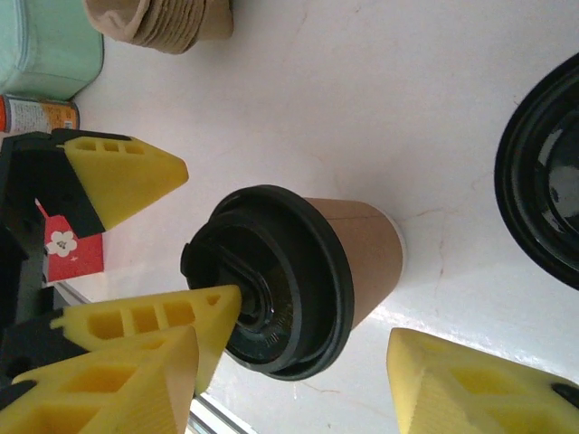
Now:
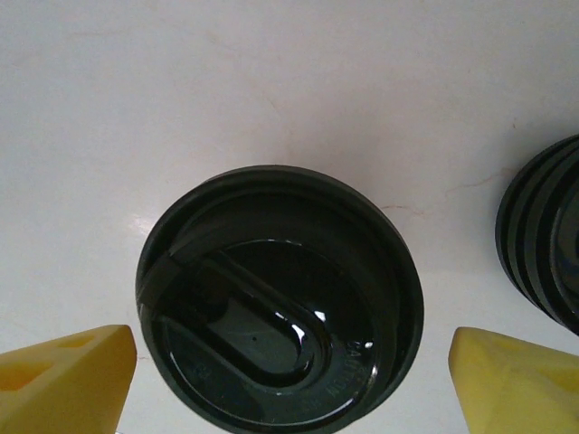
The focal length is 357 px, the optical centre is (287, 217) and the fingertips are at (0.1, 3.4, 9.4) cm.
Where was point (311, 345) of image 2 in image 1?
[262, 302]
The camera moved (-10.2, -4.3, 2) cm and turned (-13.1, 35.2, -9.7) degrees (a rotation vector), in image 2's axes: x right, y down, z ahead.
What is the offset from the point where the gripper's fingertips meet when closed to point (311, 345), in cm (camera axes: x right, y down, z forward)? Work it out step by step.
In image 1: (262, 302)
Lens distortion: small
Without the rotation = (262, 302) rotated by (13.1, -35.2, 9.7) degrees = (-11, 199)
Parallax in x = -11 - 311 = -322 px
Pixels from centre = -11 - 287 = -298 px
Depth = (focal length * move right - pixels from centre * move ahead) / parallax = (357 * (-10.2) - (-298) * 2) / (-322) = (-3641.4 - (-596)) / (-322) = -3045.4 / (-322) = 9.5 cm
Right of the camera = (x - centre x) * depth / focal length = (311 - 287) * 9.5 / 357 = 0.6 cm
Down from the camera = (y - centre y) * depth / focal length = (345 - 217) * 9.5 / 357 = 3.4 cm
From the fingertips = (right, down, depth) - fingertips = (0.6, 3.4, 9.5) - (0.1, 3.4, 9.4) = (0.5, 0.0, 0.1) cm
Is that point where the fingertips would close? yes
